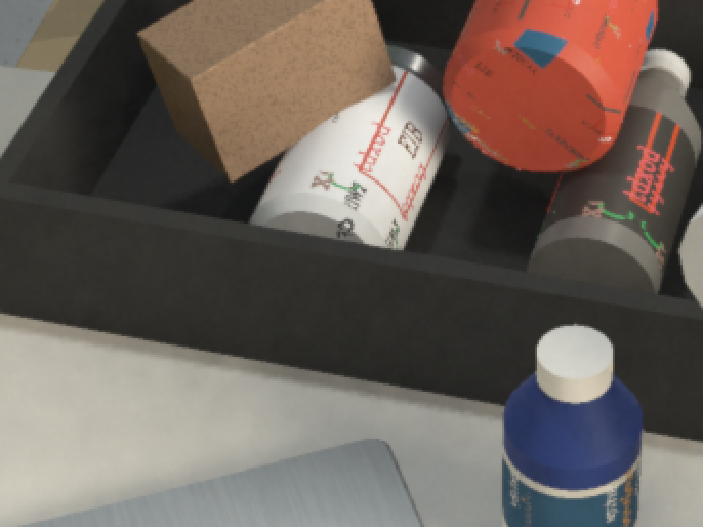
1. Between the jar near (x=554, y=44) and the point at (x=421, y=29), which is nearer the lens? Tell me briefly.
The jar near (x=554, y=44).
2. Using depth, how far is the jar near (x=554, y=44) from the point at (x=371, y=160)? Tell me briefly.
roughly 10.6 cm
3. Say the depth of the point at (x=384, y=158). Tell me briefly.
About 108.4 cm from the camera.
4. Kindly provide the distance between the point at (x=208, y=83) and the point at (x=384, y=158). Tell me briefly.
~9.2 cm
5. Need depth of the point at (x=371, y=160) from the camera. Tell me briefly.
Around 107.9 cm.
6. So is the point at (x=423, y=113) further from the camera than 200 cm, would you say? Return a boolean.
false
